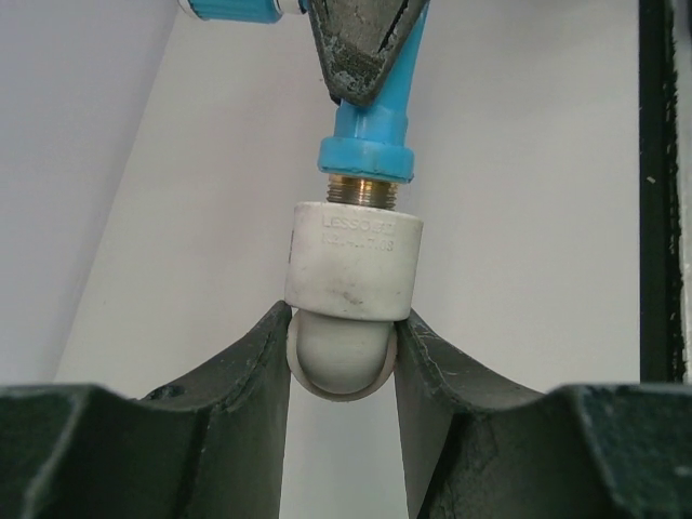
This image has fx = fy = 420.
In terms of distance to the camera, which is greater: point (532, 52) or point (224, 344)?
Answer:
point (224, 344)
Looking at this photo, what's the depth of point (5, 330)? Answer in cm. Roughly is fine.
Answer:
roughly 56 centimetres
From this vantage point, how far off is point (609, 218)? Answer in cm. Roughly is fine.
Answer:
roughly 29 centimetres
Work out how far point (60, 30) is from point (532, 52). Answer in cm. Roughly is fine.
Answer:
roughly 66 centimetres
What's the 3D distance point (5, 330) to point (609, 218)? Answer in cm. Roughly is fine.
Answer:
roughly 71 centimetres
